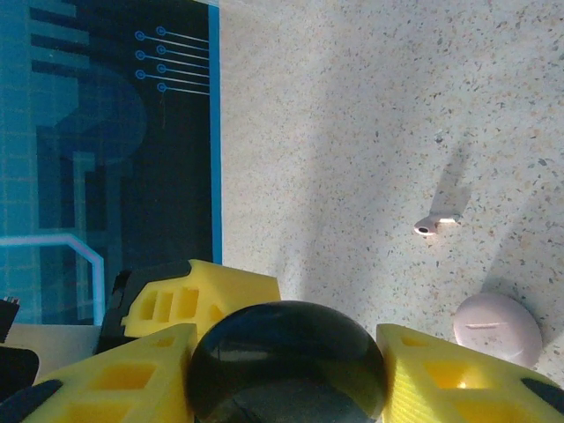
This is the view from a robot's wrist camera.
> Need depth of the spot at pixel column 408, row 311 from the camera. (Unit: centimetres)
28.4
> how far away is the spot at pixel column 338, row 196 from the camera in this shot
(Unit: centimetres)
35.8
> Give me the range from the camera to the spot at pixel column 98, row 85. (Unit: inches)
24.5
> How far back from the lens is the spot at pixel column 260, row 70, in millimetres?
505
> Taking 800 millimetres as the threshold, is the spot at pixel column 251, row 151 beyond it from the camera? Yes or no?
no
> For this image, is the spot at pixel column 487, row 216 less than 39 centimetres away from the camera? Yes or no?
yes
